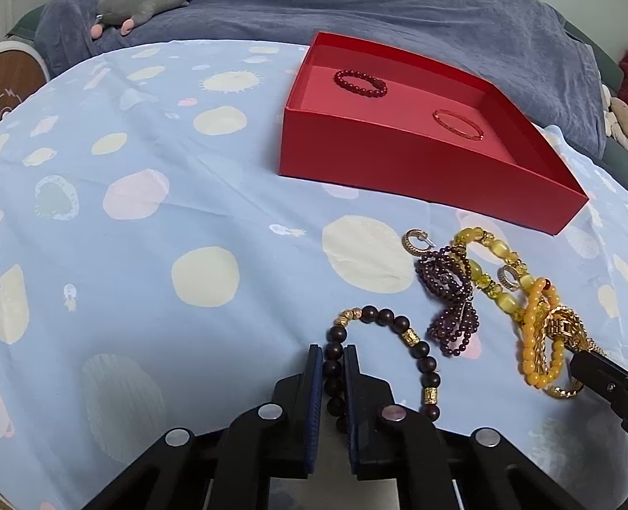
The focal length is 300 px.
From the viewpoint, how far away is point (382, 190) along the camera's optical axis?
7.67 inches

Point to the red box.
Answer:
[410,161]

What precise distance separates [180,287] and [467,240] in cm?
17.1

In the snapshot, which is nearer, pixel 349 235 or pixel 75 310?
pixel 75 310

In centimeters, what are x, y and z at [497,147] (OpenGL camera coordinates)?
(20.3, 12.5, -28.3)

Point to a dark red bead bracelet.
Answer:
(360, 82)

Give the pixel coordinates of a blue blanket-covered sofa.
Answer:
[381,7]

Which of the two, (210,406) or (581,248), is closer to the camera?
(210,406)

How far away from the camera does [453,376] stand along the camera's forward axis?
4.98 inches

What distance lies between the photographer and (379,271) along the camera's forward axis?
0.16m

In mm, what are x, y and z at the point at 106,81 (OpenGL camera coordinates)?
(-267, 226, -275)

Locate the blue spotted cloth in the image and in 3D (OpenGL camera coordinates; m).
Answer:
(133,260), at (-0.095, -0.001, -0.140)

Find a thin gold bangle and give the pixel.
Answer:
(457, 117)

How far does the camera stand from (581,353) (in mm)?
126

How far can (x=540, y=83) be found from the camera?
2.746 feet

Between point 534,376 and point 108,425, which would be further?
point 534,376

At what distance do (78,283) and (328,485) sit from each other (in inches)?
6.04

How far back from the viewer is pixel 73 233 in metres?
0.14

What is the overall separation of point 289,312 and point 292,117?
10.4 centimetres

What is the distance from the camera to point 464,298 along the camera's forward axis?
0.14m

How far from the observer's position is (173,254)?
0.477 ft

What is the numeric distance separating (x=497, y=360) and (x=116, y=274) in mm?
205
